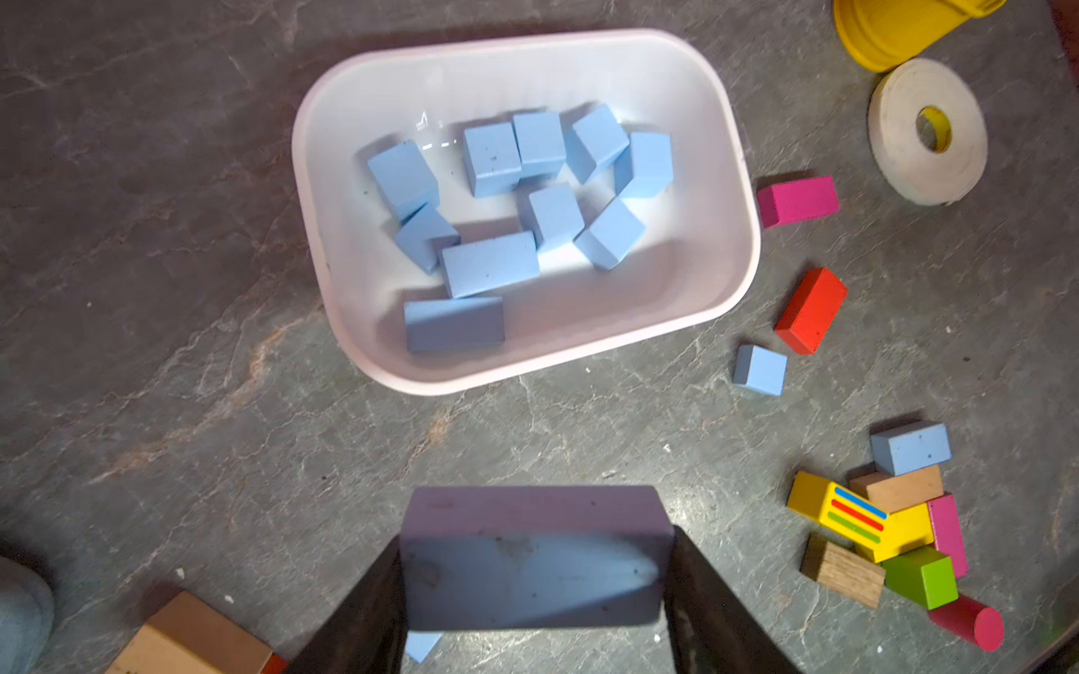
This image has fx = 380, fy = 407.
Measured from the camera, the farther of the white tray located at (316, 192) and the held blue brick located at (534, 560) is the white tray.
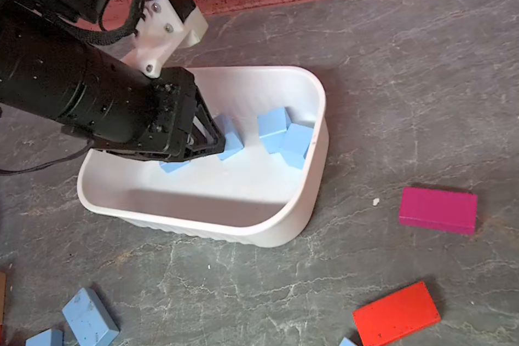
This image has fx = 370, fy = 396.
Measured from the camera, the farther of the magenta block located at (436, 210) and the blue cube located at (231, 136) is the blue cube.
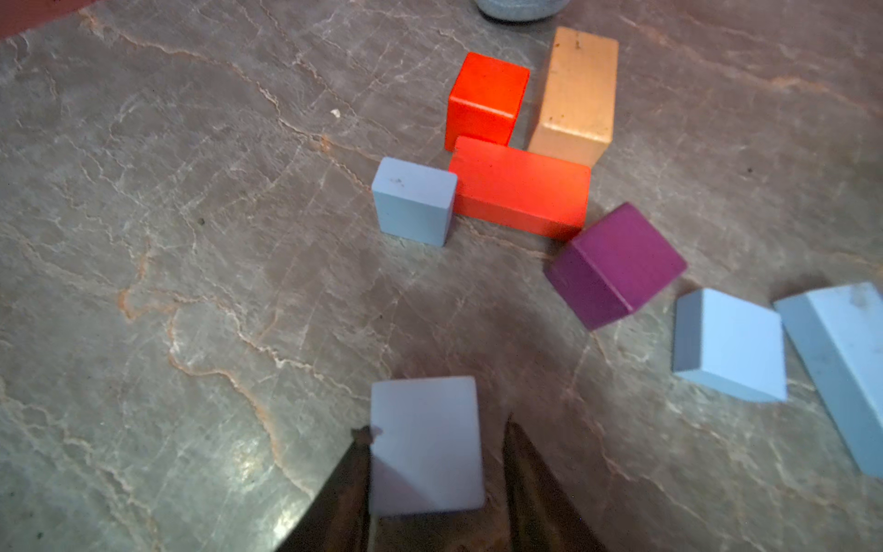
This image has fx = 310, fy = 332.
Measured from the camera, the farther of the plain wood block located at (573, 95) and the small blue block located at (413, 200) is the plain wood block.
